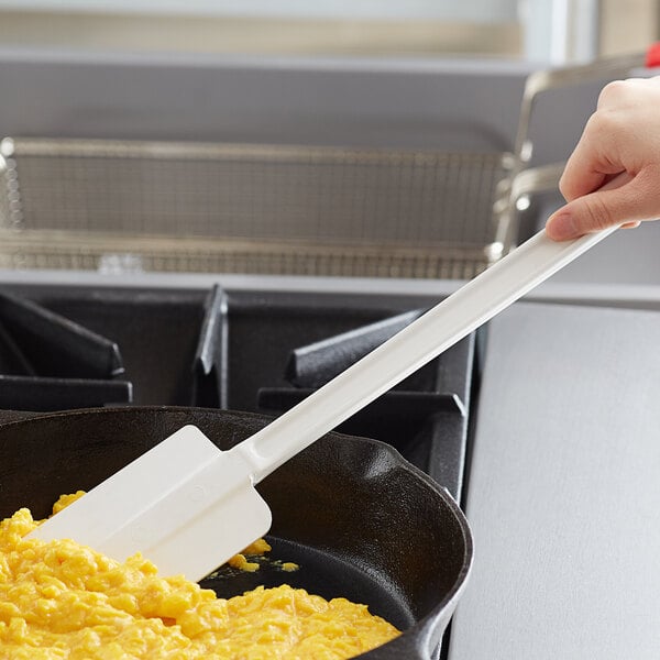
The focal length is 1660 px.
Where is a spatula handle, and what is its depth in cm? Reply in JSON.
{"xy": [413, 350], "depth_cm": 93.8}
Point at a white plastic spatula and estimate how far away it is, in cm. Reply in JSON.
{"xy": [220, 484], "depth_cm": 93.0}
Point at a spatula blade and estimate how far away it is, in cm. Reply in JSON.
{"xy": [171, 509], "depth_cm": 92.9}
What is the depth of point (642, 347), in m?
1.201
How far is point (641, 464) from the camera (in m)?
1.059
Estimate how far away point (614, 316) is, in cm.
124.7
